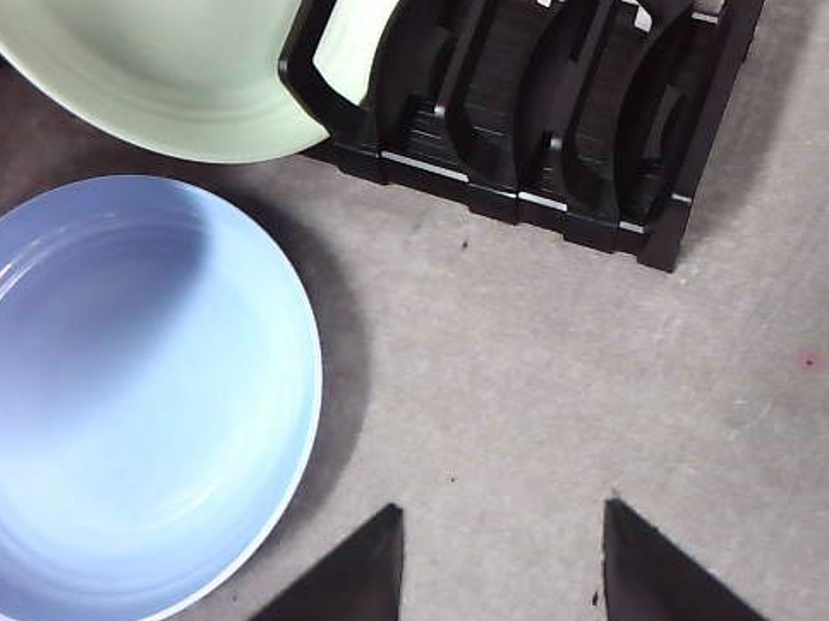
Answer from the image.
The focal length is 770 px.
Question: Seen through the front of a slide of this image, which side holds the blue plate at [129, 343], right or left?
1. left 2. right
Answer: 1

Question: Suppose the black plate rack at [541, 96] moved straight down the image without any sideways drift. Would it end up in the right half of the frame?
1. yes 2. no
Answer: 1

